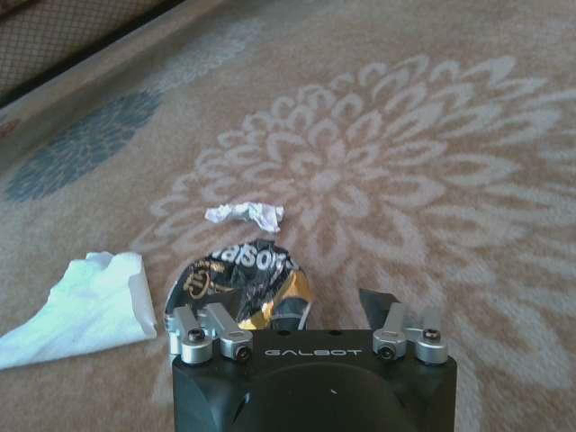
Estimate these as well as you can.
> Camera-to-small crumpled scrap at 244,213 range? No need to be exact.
About 331 millimetres.
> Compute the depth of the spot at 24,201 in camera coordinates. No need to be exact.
It's 632 millimetres away.
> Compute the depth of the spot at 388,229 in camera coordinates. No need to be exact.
About 268 millimetres.
